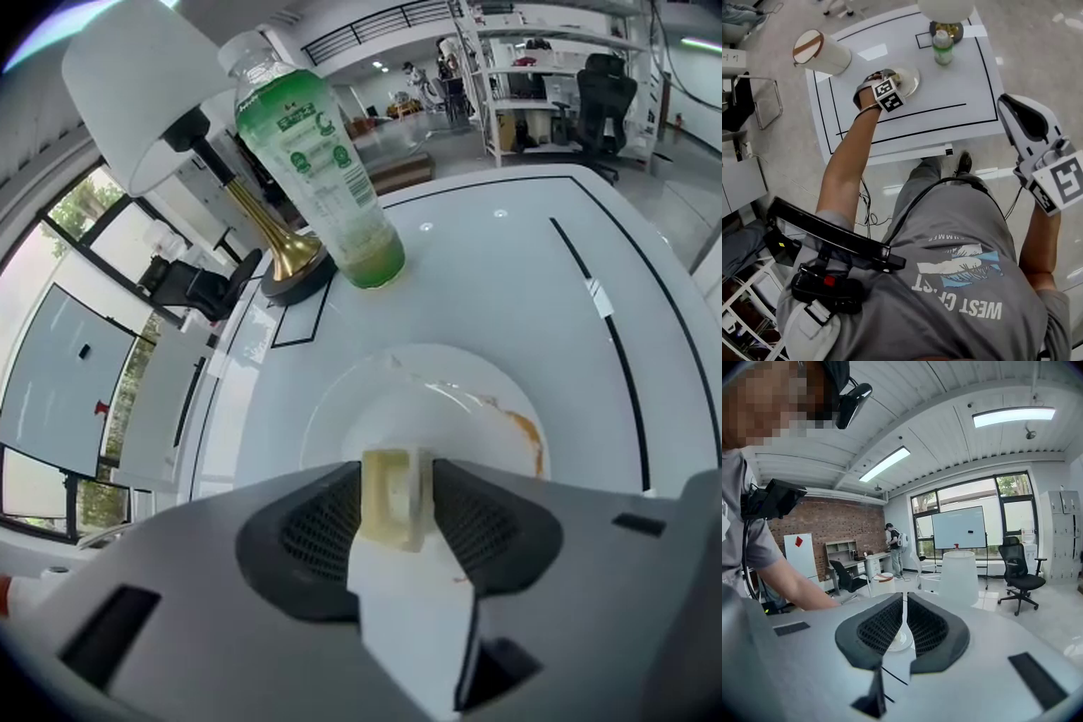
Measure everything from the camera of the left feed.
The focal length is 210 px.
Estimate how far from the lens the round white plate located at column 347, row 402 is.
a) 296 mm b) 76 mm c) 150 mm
c
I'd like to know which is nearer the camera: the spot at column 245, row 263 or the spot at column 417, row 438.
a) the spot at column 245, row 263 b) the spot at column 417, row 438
b
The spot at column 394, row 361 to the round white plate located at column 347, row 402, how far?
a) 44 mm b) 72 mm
a
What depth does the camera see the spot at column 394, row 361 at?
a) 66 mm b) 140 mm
b
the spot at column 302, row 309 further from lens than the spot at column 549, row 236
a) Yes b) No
a
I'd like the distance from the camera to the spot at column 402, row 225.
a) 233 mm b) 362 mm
a
